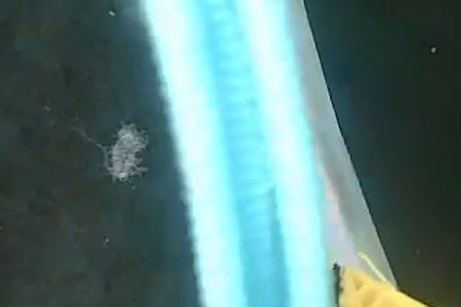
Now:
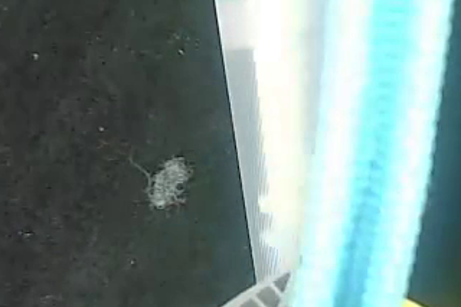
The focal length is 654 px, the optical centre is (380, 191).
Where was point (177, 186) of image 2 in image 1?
[136, 155]
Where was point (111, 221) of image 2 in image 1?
[77, 201]
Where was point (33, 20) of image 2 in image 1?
out of view
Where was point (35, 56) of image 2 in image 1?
out of view
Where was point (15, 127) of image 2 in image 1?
out of view
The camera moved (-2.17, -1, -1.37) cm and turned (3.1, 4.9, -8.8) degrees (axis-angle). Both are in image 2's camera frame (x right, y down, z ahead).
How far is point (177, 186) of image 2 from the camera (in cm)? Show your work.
Same point in image 1: (136, 155)
Lens distortion: small
Without the rotation = (136, 155) rotated by (-3.1, -4.9, 8.8) degrees = (77, 147)
Parallax in x = 77 − 177 = -100 px
Pixels from centre = 77 − 380 = -303 px
Depth = (focal length × move right − pixels from centre × move ahead) / parallax = (654 × (-2.17) − (-303) × (-1.37)) / (-100) = (-1419.18 − 415.11) / (-100) = -1834.29 / (-100) = 18.3 cm
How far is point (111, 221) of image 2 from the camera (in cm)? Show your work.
Same point in image 1: (77, 201)
Lens distortion: small
Without the rotation = (77, 201) rotated by (-3.1, -4.9, 8.8) degrees = (6, 185)
Parallax in x = 6 − 111 = -105 px
Pixels from centre = 6 − 380 = -374 px
Depth = (focal length × move right − pixels from centre × move ahead) / parallax = (654 × (-2.17) − (-374) × (-1.37)) / (-105) = (-1419.18 − 512.38) / (-105) = -1931.56 / (-105) = 18.4 cm
